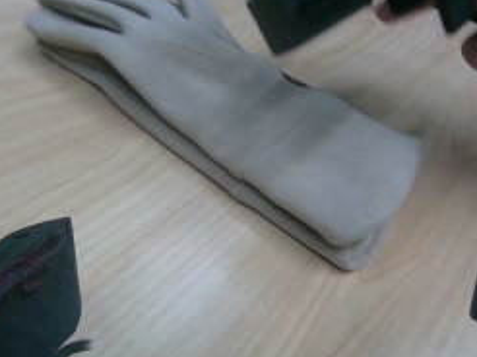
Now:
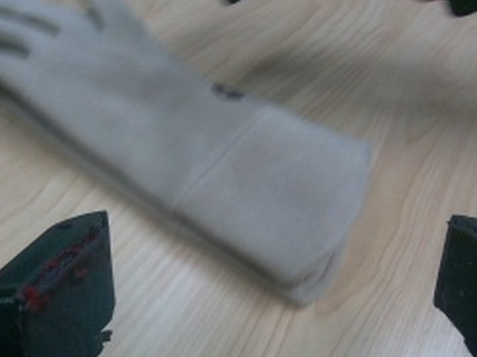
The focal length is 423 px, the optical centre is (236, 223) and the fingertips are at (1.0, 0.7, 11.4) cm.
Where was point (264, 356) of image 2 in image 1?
[309, 310]
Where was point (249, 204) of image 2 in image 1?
[309, 176]
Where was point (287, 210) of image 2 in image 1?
[343, 184]
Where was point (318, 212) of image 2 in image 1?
[371, 188]
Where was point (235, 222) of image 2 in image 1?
[295, 189]
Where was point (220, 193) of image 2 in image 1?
[283, 163]
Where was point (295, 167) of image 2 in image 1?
[353, 150]
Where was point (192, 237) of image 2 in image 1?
[254, 200]
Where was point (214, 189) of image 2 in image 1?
[278, 160]
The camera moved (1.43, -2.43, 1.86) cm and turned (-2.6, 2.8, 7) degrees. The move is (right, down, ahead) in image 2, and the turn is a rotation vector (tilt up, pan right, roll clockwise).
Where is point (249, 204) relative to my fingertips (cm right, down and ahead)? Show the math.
In image 1: (309, 176)
Lens distortion: small
Corrected for the turn = (309, 176) rotated by (2.6, -2.8, -7) degrees = (281, 150)
Parallax in y = 150 − 204 = -54 px
Pixels from centre = 150 − 223 = -73 px
Depth = (focal length × move down − pixels from centre × move ahead) ÷ parallax = (423 × (-2.43) − (-73) × 1.86) ÷ (-54) = (-1027.89 − (-135.78)) ÷ (-54) = -892.11 ÷ (-54) = 16.5 cm
Right of the camera = (x − centre x) × depth ÷ focal length = (249 − 236) × 16.5 ÷ 423 = 0.5 cm
Down from the camera = (y − centre y) × depth ÷ focal length = (204 − 223) × 16.5 ÷ 423 = -0.7 cm
Offset = (right, down, depth) − fingertips = (0.5, -0.7, 16.5) − (1.0, 0.7, 11.4) = (-0.5, -1.4, 5.1) cm
Between the fingers? no
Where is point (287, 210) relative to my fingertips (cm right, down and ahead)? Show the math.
In image 1: (343, 184)
Lens distortion: small
Corrected for the turn = (343, 184) rotated by (2.6, -2.8, -7) degrees = (315, 154)
Parallax in y = 154 − 210 = -56 px
Pixels from centre = 154 − 223 = -69 px
Depth = (focal length × move down − pixels from centre × move ahead) ÷ parallax = (423 × (-2.43) − (-69) × 1.86) ÷ (-56) = (-1027.89 − (-128.34)) ÷ (-56) = -899.55 ÷ (-56) = 16.1 cm
Right of the camera = (x − centre x) × depth ÷ focal length = (287 − 236) × 16.1 ÷ 423 = 1.9 cm
Down from the camera = (y − centre y) × depth ÷ focal length = (210 − 223) × 16.1 ÷ 423 = -0.5 cm
Offset = (right, down, depth) − fingertips = (1.9, -0.5, 16.1) − (1.0, 0.7, 11.4) = (0.9, -1.2, 4.7) cm
Between the fingers? no
